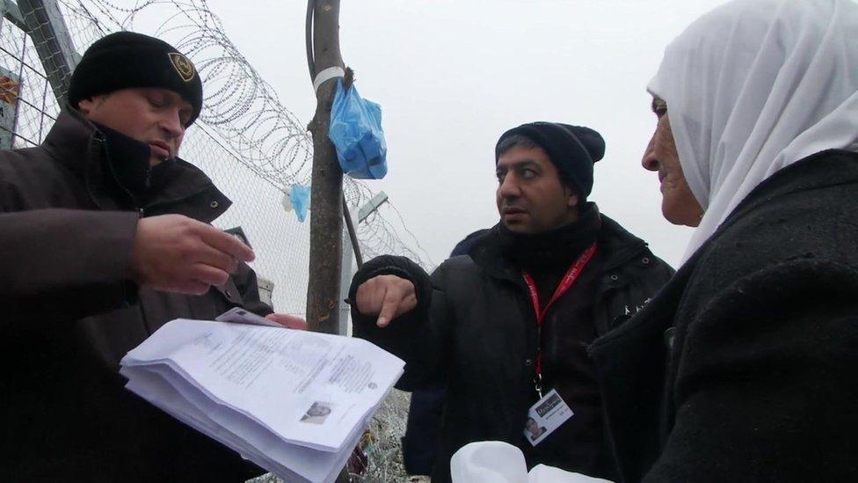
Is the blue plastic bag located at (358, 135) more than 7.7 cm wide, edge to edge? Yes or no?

Yes

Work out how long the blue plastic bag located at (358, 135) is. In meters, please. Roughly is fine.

0.24

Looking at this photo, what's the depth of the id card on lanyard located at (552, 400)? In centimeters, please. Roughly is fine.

139

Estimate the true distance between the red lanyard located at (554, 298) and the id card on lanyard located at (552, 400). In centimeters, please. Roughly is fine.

22

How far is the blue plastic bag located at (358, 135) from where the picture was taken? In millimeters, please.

1584

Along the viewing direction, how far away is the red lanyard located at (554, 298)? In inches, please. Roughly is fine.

59

